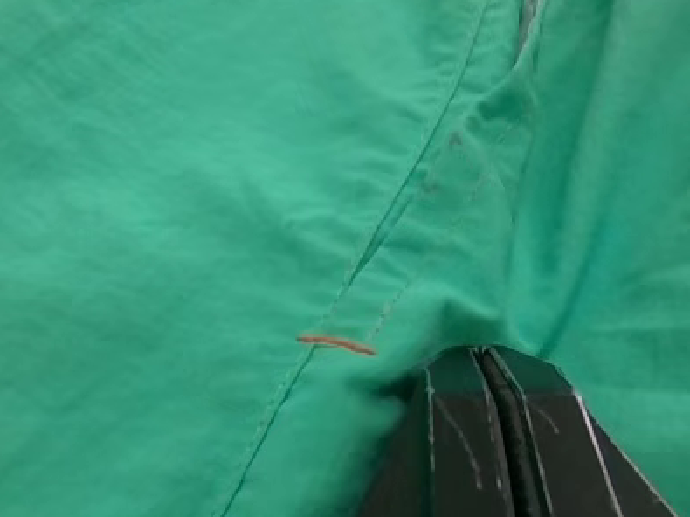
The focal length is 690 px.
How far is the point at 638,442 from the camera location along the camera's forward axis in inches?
3.31

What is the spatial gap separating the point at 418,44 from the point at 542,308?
0.054 metres

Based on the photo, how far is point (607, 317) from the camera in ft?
0.328

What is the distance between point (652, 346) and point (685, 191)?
0.031m

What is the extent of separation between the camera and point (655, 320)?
0.316 ft

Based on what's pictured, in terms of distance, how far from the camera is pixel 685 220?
10.6 cm

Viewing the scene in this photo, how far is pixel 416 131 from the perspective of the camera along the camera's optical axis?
0.111 meters

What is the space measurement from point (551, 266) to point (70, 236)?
69mm

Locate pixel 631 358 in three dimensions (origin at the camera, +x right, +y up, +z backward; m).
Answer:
(0.041, -0.014, -0.094)

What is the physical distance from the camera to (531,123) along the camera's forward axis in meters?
0.121

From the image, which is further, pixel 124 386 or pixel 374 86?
pixel 374 86

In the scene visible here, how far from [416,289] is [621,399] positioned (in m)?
0.032

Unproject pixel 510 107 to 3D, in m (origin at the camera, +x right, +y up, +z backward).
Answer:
(0.029, 0.026, -0.119)

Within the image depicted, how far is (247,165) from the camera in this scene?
0.340ft

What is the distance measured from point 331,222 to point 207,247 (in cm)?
1.8

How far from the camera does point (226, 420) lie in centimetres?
8.1

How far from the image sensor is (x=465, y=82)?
0.120 m

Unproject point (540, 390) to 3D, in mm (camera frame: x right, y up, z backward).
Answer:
(21, -14, -72)

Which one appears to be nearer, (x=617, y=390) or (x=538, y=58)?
(x=617, y=390)

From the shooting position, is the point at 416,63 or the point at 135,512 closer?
the point at 135,512
